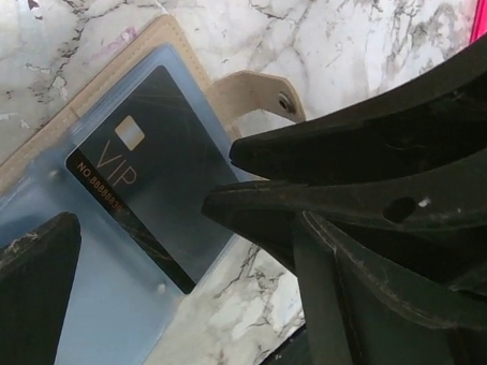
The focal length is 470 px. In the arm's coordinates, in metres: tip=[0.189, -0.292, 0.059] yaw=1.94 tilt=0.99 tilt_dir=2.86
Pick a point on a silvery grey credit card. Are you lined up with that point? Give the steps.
Silvery grey credit card: pixel (147, 163)
Spot straight below the gripper: (125, 204)
Gap right in the picture: about 0.011 m
Gap up in the picture: about 0.015 m
Picture right, in the arm's axes = (cos(yaw), sin(yaw)) = (cos(1.94), sin(1.94)) = (-0.361, 0.933)
Picture up, in the arm's axes = (-sin(yaw), cos(yaw)) = (-0.933, -0.361)
Move = gap right * picture right + gap up * picture up = 0.011 * (-0.361, 0.933) + 0.015 * (-0.933, -0.361) = (-0.018, 0.005) m
Goal = tip + move = (0.189, -0.292) + (-0.018, 0.005) = (0.171, -0.287) m
Distance to move = sqrt((-0.018)^2 + 0.005^2) = 0.019 m
Lined up (within 0.02 m)? 0.019 < 0.02, so yes
